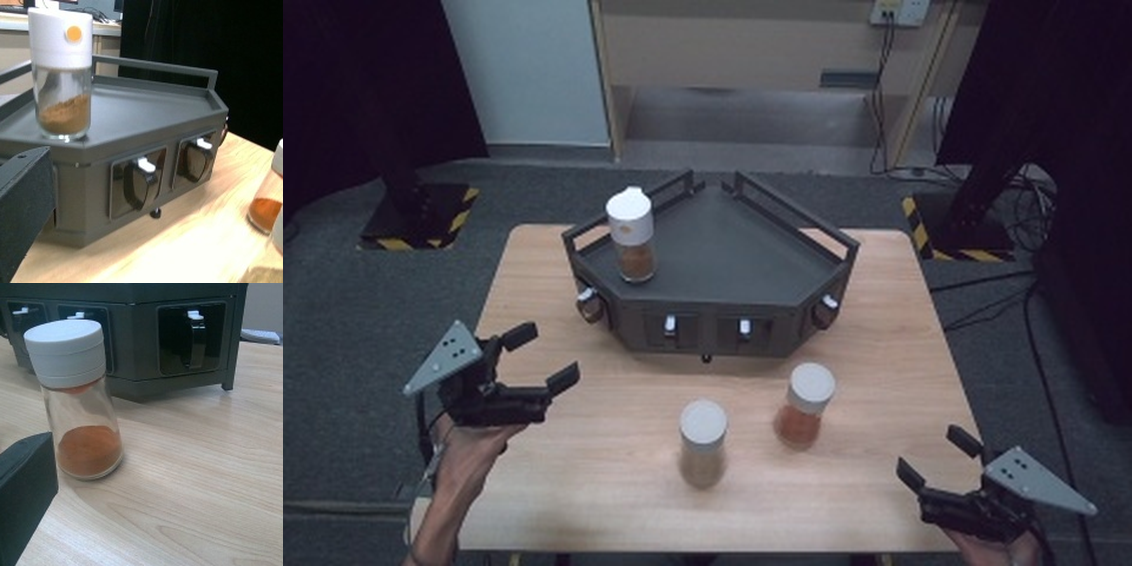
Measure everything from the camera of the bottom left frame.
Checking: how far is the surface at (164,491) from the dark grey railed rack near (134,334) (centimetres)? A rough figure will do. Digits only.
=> 19
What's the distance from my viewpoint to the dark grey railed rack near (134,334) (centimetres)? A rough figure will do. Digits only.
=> 32
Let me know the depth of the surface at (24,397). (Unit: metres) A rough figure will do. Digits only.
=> 0.40
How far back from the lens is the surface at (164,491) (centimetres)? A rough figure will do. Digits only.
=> 25
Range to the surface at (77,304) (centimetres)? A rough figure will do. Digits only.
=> 35
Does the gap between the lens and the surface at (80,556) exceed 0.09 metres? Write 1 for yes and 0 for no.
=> 1
